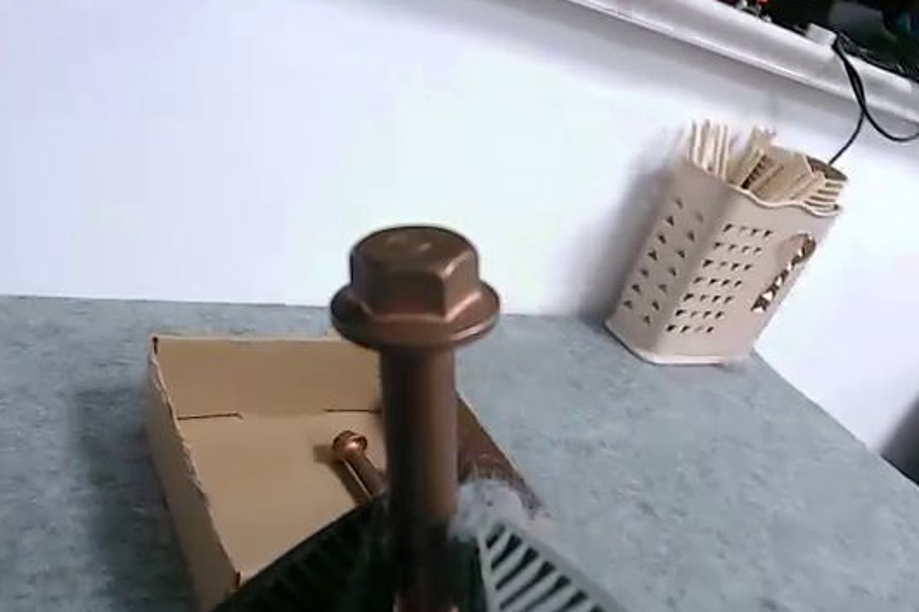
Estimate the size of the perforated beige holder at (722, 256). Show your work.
Physical size ≈ 15.3 cm
Opposite edges: (678, 362), (754, 198)
Apparent size = sqrt((754 - 678)^2 + (362 - 198)^2) = 181 px
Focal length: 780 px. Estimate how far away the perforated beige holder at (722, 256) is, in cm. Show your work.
Depth = focal length * physical size / apparent size = 780 * 15.3 / 181 = 65.9 cm
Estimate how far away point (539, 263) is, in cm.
64.7
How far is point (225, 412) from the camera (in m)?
0.423
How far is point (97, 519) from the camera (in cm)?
34.4
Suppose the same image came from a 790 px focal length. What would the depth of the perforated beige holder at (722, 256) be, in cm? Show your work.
Depth = focal length * physical size / apparent size = 790 * 15.3 / 181 = 66.8 cm
